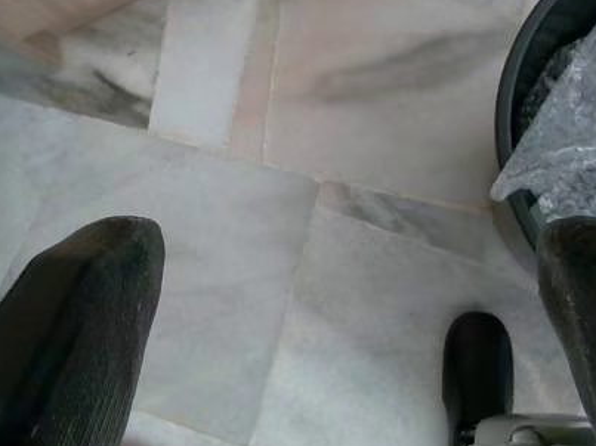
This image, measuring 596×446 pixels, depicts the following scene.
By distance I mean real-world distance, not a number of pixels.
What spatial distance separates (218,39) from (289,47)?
84mm

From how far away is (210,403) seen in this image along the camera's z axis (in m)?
0.632

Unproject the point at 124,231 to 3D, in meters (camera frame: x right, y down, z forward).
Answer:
(-0.026, 0.001, 0.089)

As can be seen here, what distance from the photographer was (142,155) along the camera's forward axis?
67.8cm

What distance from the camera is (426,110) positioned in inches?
24.97

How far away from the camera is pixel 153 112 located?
680 millimetres

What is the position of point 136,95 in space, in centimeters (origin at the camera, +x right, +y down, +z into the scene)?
(-18.8, -15.0, 68.3)

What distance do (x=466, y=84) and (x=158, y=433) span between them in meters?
0.502

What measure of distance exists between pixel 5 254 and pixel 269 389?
1.165 ft

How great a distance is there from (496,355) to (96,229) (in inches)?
21.26

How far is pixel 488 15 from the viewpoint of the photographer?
2.086ft

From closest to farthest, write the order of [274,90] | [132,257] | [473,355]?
[132,257] < [473,355] < [274,90]

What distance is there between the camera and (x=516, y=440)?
0.349 meters

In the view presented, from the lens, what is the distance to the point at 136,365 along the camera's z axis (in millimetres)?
94

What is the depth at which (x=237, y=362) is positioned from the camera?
0.633 metres

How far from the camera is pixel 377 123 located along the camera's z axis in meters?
0.641

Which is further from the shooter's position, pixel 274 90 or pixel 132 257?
pixel 274 90

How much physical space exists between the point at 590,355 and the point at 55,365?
71 mm

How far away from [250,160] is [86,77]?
228 mm

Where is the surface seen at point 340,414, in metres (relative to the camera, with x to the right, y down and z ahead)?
(0.045, 0.197, 0.612)

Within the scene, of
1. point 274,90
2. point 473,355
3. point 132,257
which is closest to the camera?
point 132,257

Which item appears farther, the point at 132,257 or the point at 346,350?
the point at 346,350
